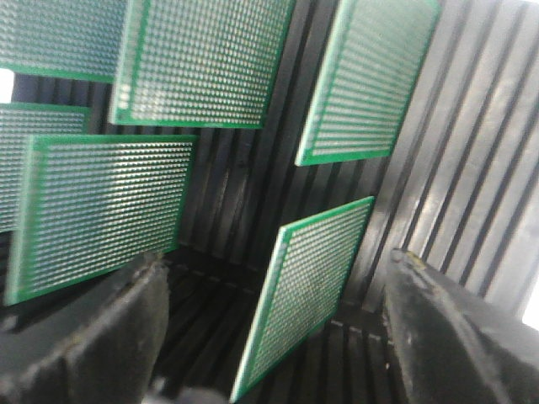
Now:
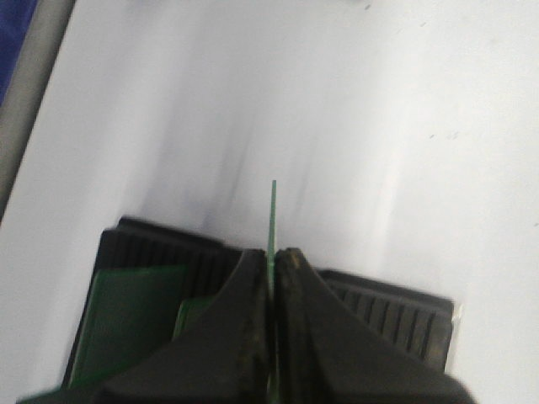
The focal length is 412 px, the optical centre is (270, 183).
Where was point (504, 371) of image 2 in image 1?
out of view
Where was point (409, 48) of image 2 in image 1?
out of view
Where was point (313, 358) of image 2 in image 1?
on the gripper
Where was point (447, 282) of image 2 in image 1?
out of view
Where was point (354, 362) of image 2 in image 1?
on the gripper
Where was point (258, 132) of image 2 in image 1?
out of view
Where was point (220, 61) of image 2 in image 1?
out of view
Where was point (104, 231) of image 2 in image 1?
out of view
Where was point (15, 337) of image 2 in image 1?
out of view
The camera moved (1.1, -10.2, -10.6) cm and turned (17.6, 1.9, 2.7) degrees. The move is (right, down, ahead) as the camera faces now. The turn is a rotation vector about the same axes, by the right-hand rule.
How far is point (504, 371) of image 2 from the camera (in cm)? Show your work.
Same point in image 1: out of view, so can't triangulate
Depth by eye ~ 28.7 cm
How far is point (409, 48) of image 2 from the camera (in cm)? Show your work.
Same point in image 1: out of view, so can't triangulate
Depth by eye ~ 34.1 cm
